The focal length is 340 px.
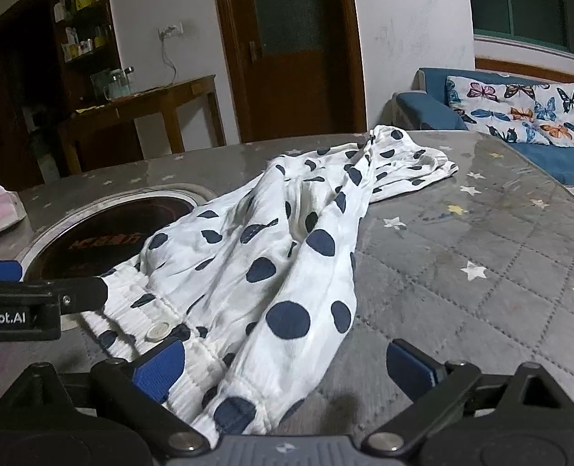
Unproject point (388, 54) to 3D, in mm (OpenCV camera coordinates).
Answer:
(649, -1164, 1915)

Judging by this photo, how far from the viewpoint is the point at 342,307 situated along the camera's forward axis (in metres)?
0.182

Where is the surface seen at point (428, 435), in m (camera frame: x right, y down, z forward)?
(0.029, 0.040, 0.055)

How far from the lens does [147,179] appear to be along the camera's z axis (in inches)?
21.45

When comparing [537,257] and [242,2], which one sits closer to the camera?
[537,257]

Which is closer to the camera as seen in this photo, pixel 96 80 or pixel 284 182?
pixel 284 182

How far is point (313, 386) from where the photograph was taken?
15.1cm

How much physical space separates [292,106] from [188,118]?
76.0 cm

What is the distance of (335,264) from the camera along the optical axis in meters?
0.201

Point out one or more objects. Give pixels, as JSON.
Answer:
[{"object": "white button", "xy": [158, 332]}]

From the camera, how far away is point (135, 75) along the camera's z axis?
85.32 inches

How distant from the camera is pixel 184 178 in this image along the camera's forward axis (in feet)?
1.683

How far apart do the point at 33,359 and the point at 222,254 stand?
184 mm

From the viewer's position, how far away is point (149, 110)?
151.3 centimetres

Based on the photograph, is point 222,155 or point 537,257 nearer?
point 537,257

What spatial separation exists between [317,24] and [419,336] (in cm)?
245.5

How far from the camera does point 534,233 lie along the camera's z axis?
265 millimetres

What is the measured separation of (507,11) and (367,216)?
3.186m
